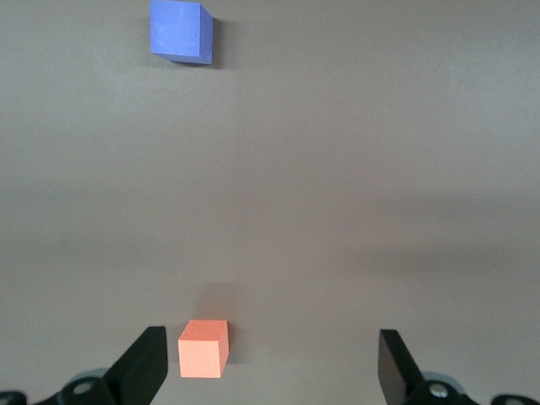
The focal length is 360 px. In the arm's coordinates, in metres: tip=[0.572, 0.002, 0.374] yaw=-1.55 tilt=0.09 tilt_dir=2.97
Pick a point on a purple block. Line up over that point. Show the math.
Purple block: pixel (181, 29)
Spot straight below the gripper: (294, 194)
Error right in the picture: about -0.130 m
Error up in the picture: about 0.213 m
Picture right, in the arm's axes = (cos(yaw), sin(yaw)) = (cos(-1.55), sin(-1.55)) = (0.021, -1.000)
Picture up, in the arm's axes = (-sin(yaw), cos(yaw)) = (1.000, 0.021)
Move = error right * picture right + error up * picture up = -0.130 * (0.021, -1.000) + 0.213 * (1.000, 0.021) = (0.210, 0.134) m
Goal = tip + move = (0.572, 0.002) + (0.210, 0.134) = (0.782, 0.136) m
Distance to move = sqrt(0.210^2 + 0.134^2) = 0.249 m
Lined up before moving (within 0.02 m)? 0.249 >= 0.02, so no
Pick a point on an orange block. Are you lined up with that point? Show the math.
Orange block: pixel (203, 349)
Spot straight below the gripper: (294, 194)
Error right in the picture: about -0.137 m
Error up in the picture: about -0.223 m
Picture right, in the arm's axes = (cos(yaw), sin(yaw)) = (cos(-1.55), sin(-1.55)) = (0.021, -1.000)
Picture up, in the arm's axes = (-sin(yaw), cos(yaw)) = (1.000, 0.021)
Move = error right * picture right + error up * picture up = -0.137 * (0.021, -1.000) + (-0.223) * (1.000, 0.021) = (-0.226, 0.132) m
Goal = tip + move = (0.572, 0.002) + (-0.226, 0.132) = (0.346, 0.134) m
Distance to move = sqrt((-0.226)^2 + 0.132^2) = 0.262 m
Lined up (within 0.02 m)? 0.262 >= 0.02, so no
